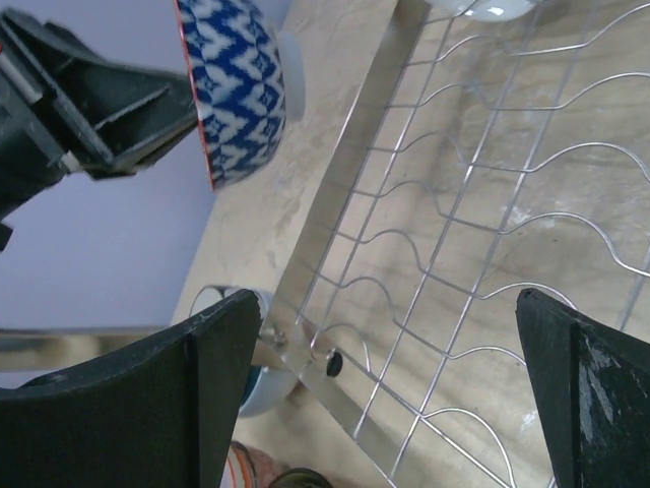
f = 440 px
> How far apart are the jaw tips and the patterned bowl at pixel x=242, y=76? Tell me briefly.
The patterned bowl at pixel x=242, y=76 lies roughly 12.3 centimeters from the fingertips.
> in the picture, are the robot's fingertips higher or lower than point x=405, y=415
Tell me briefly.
The robot's fingertips are higher in the picture.
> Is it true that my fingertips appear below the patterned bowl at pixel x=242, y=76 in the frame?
Yes.
